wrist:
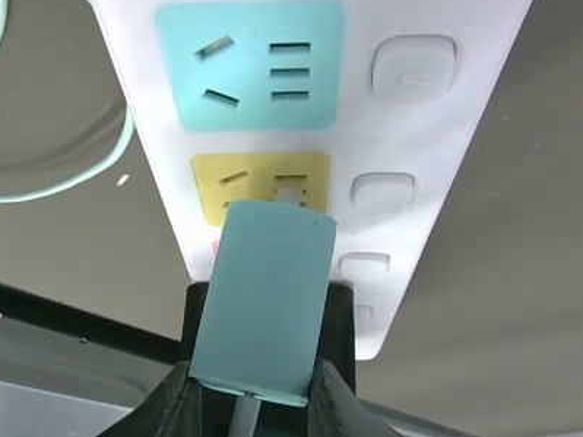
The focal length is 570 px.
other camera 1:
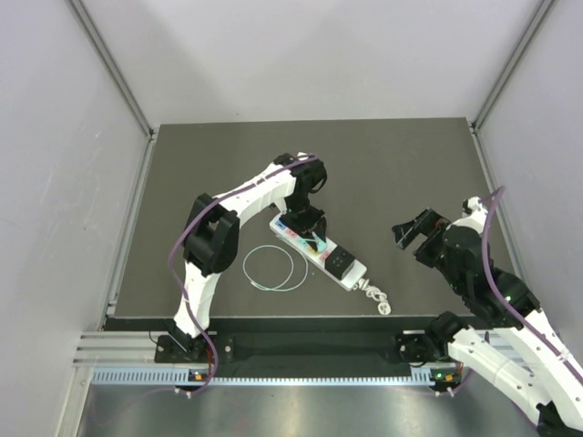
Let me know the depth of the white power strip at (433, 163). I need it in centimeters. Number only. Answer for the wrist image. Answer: 13.8
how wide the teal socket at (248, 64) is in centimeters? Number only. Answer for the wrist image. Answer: 3.4
